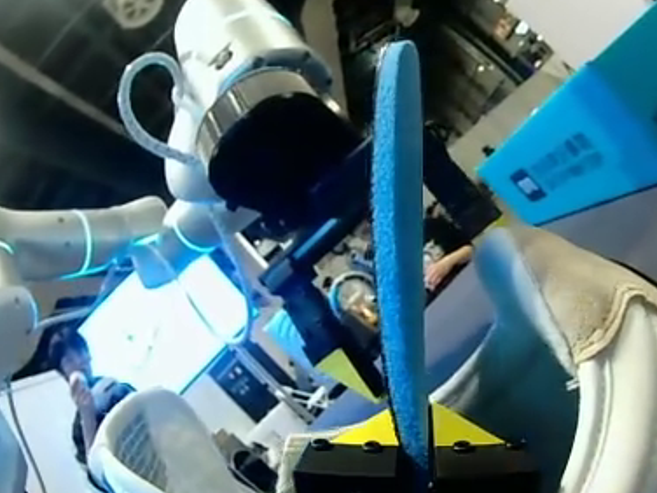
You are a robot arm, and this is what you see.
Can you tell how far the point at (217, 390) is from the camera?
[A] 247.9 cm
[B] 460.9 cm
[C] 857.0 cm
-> B
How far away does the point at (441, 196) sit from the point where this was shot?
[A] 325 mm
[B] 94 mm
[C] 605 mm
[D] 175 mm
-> D
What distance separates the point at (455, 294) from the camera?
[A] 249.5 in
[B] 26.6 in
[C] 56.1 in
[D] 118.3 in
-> B
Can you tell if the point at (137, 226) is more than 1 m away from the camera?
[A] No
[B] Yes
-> A
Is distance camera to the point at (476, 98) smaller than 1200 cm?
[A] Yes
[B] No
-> A
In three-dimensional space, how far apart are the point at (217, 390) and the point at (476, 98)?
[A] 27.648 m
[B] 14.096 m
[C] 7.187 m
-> C
